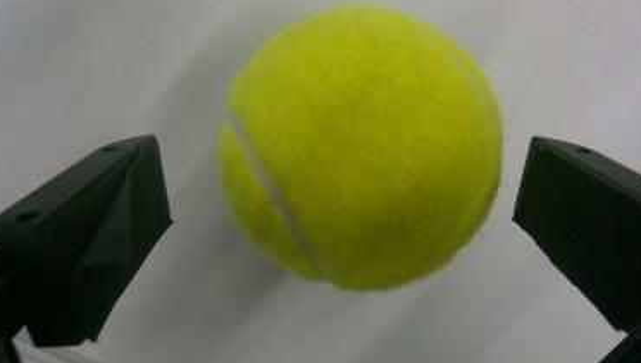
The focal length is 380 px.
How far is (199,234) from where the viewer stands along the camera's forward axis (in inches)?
5.04

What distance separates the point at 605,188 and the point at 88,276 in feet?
0.311

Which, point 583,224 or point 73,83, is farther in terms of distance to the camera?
point 73,83

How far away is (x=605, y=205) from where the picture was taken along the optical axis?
0.069 metres

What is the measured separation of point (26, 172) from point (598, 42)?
7.67 inches

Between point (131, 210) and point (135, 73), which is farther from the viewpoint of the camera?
point (135, 73)

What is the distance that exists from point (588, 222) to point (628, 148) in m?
0.100

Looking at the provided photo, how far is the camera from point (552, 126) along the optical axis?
0.137m

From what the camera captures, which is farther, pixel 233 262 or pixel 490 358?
pixel 490 358

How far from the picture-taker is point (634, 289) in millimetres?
65

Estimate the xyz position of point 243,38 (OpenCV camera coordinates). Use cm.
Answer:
(-2.3, -4.3, 11.2)

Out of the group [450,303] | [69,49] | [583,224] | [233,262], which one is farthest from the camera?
[450,303]

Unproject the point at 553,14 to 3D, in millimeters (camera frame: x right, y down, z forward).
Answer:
(80, -57, 125)

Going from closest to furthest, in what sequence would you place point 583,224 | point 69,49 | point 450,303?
point 583,224, point 69,49, point 450,303

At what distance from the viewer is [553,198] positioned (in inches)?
3.26

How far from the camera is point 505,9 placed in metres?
0.122

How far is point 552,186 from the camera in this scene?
83mm

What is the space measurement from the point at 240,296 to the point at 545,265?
0.410 feet

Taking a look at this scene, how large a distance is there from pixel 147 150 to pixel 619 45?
160mm

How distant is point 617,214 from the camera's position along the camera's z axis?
67 mm

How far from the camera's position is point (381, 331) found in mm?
152

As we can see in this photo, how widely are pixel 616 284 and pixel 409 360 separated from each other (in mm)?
108

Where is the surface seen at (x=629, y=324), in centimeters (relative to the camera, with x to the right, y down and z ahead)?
(5.5, 2.6, 6.6)
